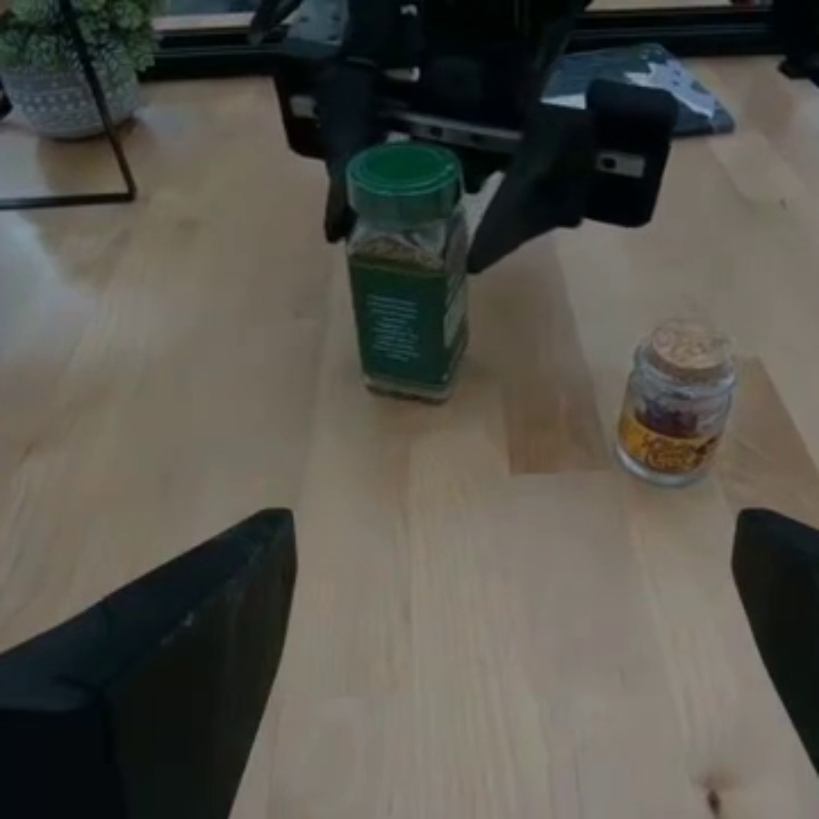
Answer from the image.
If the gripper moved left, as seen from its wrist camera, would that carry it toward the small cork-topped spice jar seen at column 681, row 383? no
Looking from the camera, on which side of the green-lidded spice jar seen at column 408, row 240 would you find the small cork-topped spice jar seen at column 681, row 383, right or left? right
